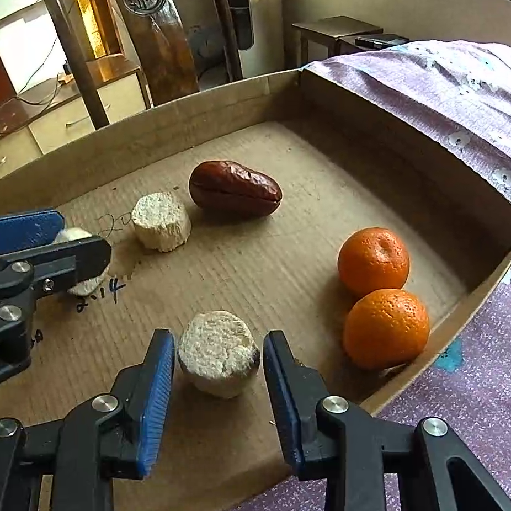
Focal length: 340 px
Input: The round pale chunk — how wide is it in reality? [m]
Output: 0.029
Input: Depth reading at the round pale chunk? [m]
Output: 0.109
